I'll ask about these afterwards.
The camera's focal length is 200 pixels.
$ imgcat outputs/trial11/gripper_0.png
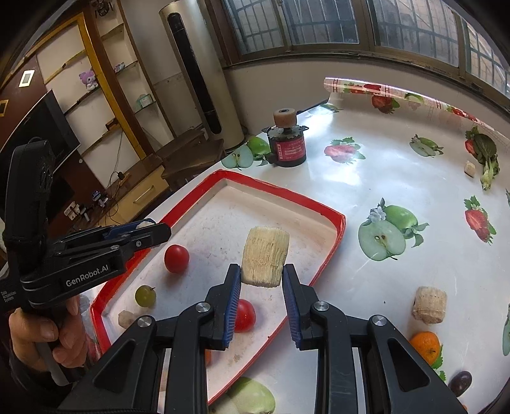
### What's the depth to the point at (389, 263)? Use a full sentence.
Measured from the camera, the point at (389, 263) is 16.9 centimetres away.

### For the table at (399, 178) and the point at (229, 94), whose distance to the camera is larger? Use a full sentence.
In this photo, of the table at (399, 178) and the point at (229, 94), the more distant one is the point at (229, 94).

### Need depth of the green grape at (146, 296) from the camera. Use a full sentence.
The distance from the camera to the green grape at (146, 296) is 18.7 centimetres.

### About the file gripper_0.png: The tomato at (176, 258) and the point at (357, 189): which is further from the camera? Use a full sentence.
Of the tomato at (176, 258) and the point at (357, 189), the more distant from the viewpoint is the point at (357, 189).

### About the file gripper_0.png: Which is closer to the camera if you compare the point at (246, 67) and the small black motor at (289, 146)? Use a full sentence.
When the point at (246, 67) and the small black motor at (289, 146) are compared by distance to the camera, the closer is the small black motor at (289, 146).

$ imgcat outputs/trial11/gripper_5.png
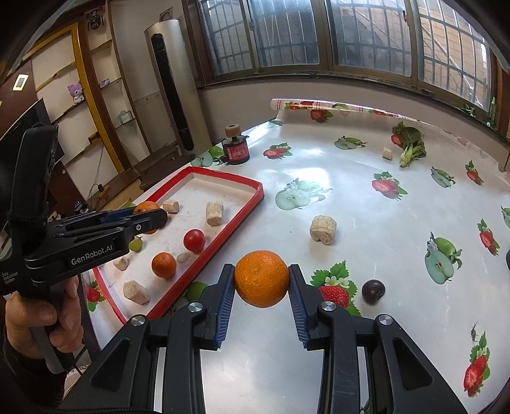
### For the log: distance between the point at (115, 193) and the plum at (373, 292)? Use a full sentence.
The vector from the point at (115, 193) to the plum at (373, 292) has a length of 192.4 centimetres.

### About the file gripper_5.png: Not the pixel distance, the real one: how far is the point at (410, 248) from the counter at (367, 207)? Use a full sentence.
The segment joining the point at (410, 248) and the counter at (367, 207) has a length of 10.1 centimetres.

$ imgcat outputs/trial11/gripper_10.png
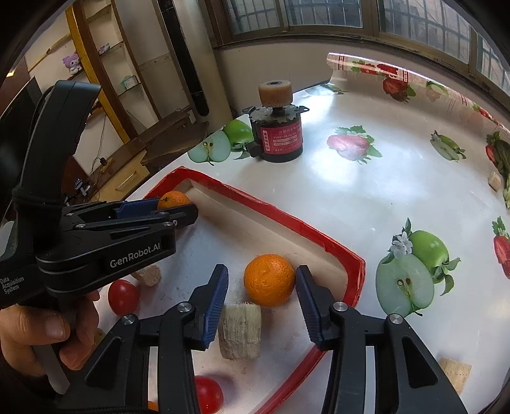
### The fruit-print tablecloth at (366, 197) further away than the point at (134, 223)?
yes

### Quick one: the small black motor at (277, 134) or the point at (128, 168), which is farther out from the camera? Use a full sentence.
Ranking the point at (128, 168) and the small black motor at (277, 134) by depth, the farther comes out as the point at (128, 168).

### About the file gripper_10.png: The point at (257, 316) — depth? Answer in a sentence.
The distance from the camera to the point at (257, 316) comes out to 10.8 centimetres.

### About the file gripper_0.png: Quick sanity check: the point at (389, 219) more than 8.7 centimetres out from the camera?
yes

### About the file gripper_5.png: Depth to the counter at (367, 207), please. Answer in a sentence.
The distance from the camera to the counter at (367, 207) comes out to 28.6 centimetres.

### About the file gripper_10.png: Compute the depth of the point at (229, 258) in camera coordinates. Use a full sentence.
The camera is separated from the point at (229, 258) by 15.7 centimetres.

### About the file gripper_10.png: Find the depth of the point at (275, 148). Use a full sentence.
The distance between the lens and the point at (275, 148) is 20.6 centimetres.

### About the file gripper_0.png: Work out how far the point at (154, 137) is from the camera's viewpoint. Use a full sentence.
The distance from the camera to the point at (154, 137) is 167.0 centimetres.

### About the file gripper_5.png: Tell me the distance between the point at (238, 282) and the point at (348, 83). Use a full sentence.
In the real scene, the point at (238, 282) and the point at (348, 83) are separated by 136.5 centimetres, point to point.

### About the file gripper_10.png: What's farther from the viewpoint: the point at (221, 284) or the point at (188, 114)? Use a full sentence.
In terms of distance to the camera, between the point at (221, 284) and the point at (188, 114) the larger belongs to the point at (188, 114).

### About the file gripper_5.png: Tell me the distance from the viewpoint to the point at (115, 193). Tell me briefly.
The point at (115, 193) is at a depth of 141.2 centimetres.

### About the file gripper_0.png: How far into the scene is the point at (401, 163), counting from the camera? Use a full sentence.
The photo places the point at (401, 163) at a depth of 25.6 centimetres.

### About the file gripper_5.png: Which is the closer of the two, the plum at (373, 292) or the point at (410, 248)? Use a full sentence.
When the plum at (373, 292) and the point at (410, 248) are compared by distance to the camera, the closer is the plum at (373, 292).

